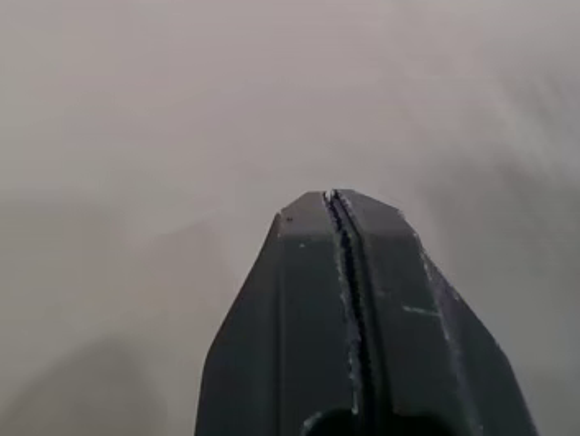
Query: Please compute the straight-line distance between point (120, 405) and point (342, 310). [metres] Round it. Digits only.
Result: 0.08
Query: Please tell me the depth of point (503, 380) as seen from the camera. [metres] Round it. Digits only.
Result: 0.07
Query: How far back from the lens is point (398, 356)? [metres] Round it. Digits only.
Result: 0.06
